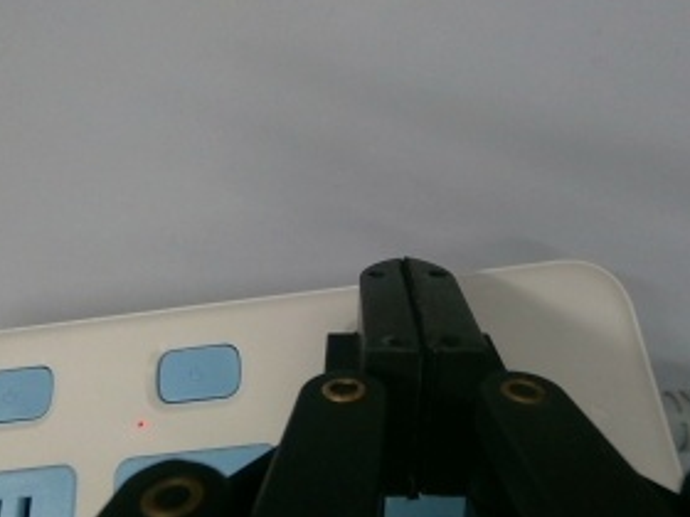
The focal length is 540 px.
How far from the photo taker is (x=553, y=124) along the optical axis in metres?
0.158

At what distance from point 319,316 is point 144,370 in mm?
40

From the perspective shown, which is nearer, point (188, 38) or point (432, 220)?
point (432, 220)

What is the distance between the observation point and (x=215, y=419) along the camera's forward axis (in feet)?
0.360

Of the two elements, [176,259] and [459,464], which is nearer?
[459,464]

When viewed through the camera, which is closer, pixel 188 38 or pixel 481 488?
pixel 481 488

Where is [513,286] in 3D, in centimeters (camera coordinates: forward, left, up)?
(11.4, -3.6, -0.6)

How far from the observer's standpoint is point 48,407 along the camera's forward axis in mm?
115

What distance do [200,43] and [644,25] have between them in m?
0.143

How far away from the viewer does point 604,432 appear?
0.102m

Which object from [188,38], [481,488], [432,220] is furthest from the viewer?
[188,38]

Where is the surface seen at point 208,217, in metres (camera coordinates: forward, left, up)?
(0.159, 0.040, 0.012)

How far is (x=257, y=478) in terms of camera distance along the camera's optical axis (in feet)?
0.217

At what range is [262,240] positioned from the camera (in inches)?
6.09

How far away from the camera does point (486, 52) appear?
0.554ft

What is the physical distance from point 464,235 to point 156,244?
0.292 feet

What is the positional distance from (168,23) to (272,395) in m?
0.142

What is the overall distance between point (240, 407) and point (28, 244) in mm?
98

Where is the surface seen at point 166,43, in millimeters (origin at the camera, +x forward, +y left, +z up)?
(184, 61, 74)

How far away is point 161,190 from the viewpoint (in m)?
0.164

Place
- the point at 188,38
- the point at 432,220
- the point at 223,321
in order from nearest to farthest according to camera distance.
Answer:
the point at 223,321 → the point at 432,220 → the point at 188,38

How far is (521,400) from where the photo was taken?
6.8 cm

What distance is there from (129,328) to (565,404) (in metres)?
0.092
